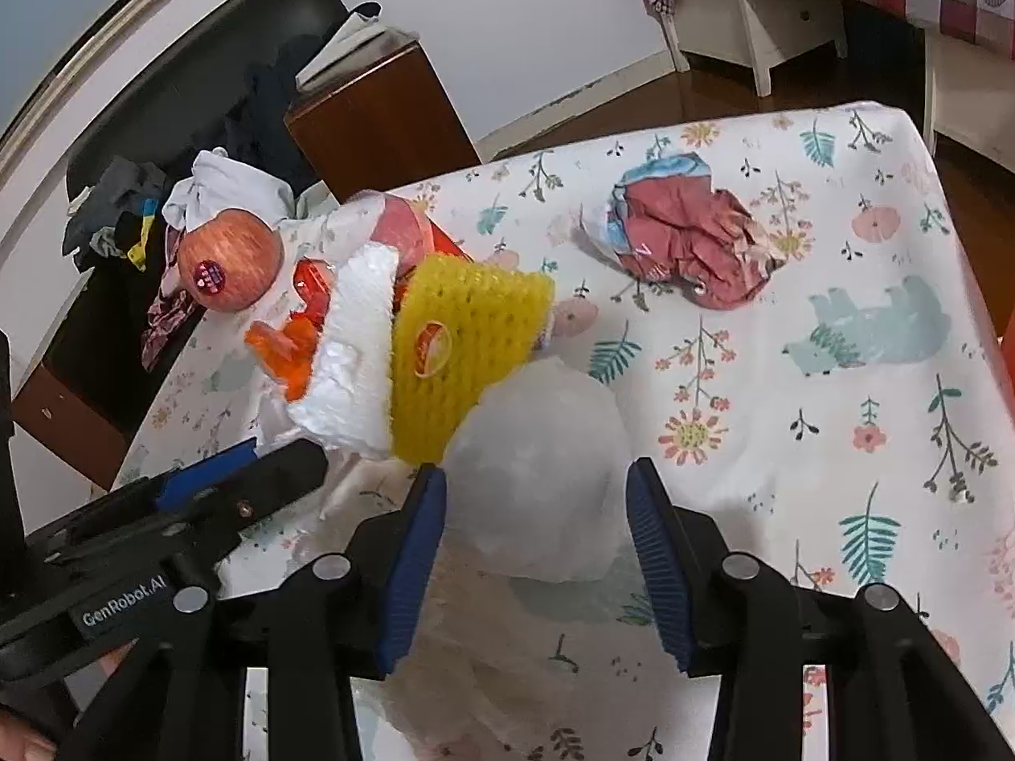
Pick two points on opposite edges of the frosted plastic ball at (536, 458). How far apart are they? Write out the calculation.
Real size: about 5.9 cm
Opposite edges: (533, 580), (539, 359)
Size in pixels = sqrt((539 - 533)^2 + (580 - 359)^2) = 221 px
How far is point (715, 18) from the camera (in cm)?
109.5
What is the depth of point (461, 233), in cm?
27.6
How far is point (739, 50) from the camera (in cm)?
111.3
